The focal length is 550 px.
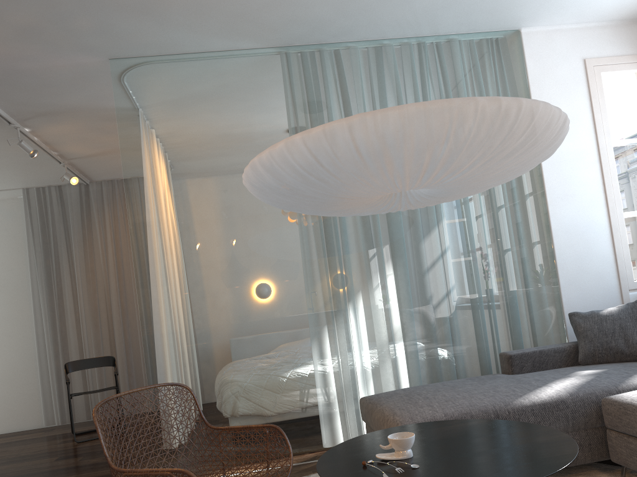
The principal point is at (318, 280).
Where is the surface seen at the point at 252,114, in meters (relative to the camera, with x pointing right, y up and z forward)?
(-0.44, 1.11, 3.69)

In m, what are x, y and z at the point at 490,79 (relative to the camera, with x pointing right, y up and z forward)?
(1.22, 1.42, 3.90)

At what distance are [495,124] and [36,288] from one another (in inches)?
230

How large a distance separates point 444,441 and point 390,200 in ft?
3.99

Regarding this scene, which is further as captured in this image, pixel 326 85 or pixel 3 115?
pixel 3 115

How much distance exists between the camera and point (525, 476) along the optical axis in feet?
4.93

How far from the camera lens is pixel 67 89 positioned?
397cm

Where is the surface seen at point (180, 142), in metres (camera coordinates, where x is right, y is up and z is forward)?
(-0.91, 0.90, 3.62)

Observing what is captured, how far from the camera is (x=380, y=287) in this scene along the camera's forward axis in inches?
146

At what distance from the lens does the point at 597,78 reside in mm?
3997

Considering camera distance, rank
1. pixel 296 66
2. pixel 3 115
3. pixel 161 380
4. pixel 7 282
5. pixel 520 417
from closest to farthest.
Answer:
pixel 520 417 → pixel 161 380 → pixel 296 66 → pixel 3 115 → pixel 7 282

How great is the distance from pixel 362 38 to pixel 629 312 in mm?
2488

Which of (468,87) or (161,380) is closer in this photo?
(161,380)

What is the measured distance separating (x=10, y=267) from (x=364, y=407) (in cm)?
522

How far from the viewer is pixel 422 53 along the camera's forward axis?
3.85 meters

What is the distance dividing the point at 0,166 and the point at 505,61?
475 centimetres

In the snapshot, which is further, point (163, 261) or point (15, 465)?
point (15, 465)

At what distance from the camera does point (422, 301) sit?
12.3 feet

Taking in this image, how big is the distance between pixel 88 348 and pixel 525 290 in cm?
481

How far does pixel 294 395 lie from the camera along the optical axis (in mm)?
3605

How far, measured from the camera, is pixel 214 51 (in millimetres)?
3681

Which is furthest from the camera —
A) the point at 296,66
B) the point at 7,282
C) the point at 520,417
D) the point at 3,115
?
the point at 7,282

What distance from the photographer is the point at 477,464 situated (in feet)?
5.43
